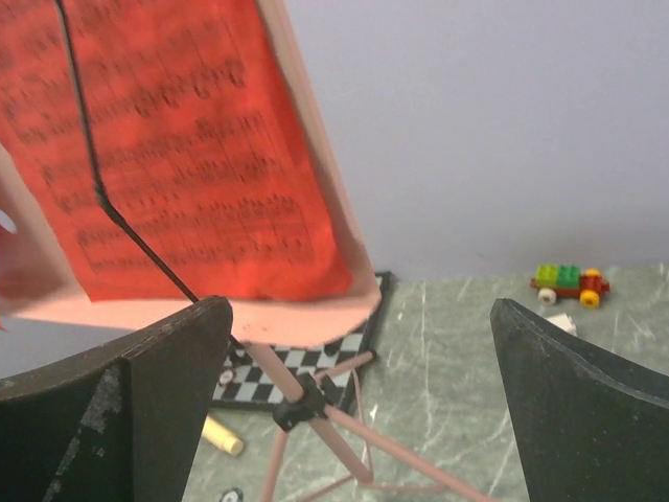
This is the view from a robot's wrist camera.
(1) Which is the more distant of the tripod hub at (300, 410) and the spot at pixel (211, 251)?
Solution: the tripod hub at (300, 410)
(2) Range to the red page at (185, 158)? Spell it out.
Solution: twenty-two centimetres
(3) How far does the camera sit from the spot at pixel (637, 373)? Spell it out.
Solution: eight centimetres
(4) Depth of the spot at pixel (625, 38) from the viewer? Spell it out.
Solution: fifty-two centimetres
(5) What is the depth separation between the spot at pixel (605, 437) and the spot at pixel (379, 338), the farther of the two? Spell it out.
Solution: seventy-five centimetres
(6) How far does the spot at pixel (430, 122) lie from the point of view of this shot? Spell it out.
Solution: sixty-eight centimetres
